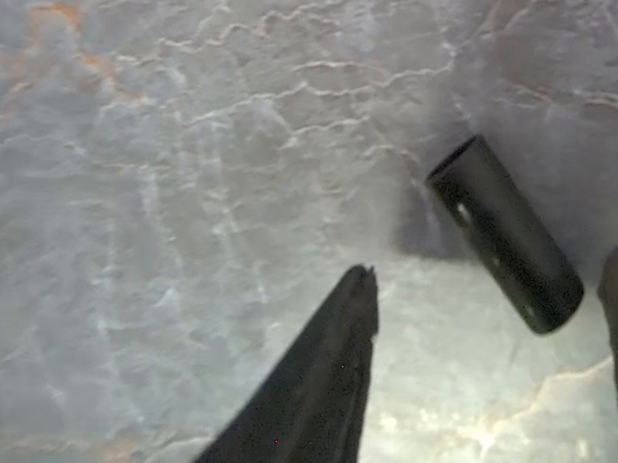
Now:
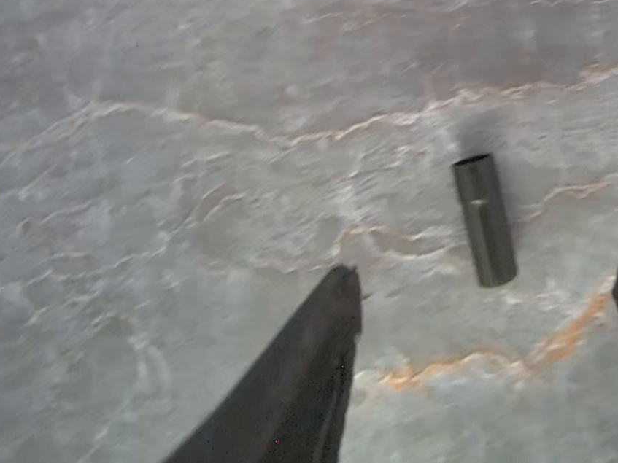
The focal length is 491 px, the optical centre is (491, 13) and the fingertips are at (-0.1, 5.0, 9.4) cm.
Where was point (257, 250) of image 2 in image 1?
[585, 79]
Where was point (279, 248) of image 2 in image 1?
out of view
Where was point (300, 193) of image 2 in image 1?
out of view
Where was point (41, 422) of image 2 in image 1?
[314, 265]
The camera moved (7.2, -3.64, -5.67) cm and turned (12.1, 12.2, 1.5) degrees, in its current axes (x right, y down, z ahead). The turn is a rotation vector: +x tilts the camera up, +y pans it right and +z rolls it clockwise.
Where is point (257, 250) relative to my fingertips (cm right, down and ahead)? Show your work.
In image 1: (585, 79)
Lens distortion: small
Without the rotation = (585, 79) rotated by (-12.1, -12.2, -1.5) degrees = (484, 186)
Disparity in x = 484 - 257 = 227 px
Pixels from centre = 484 - 491 = -7 px
Depth = (focal length × move right - pixels from centre × move ahead) / disparity = (491 × 7.2 - (-7) × (-5.67)) / 227 = (3535.2 - 39.69) / 227 = 3495.51 / 227 = 15.4 cm
Right of the camera ≈ -7.4 cm
Down from the camera ≈ 7.0 cm
From the fingertips = (right, down, depth) - fingertips = (-7.4, 7.0, 15.4) - (-0.1, 5.0, 9.4) = (-7.3, 2.0, 6.0) cm
Would the fingertips close on that exact spot? no
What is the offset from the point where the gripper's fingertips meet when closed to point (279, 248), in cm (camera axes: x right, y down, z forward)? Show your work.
In image 1: out of view, so can't triangulate
Depth by eye ≈ 15.3 cm
Right of the camera ≈ -6.6 cm
Down from the camera ≈ 6.9 cm
From the fingertips = (right, down, depth) - fingertips = (-6.6, 6.9, 15.3) - (-0.1, 5.0, 9.4) = (-6.5, 1.9, 5.9) cm
Would the fingertips close on that exact spot? no
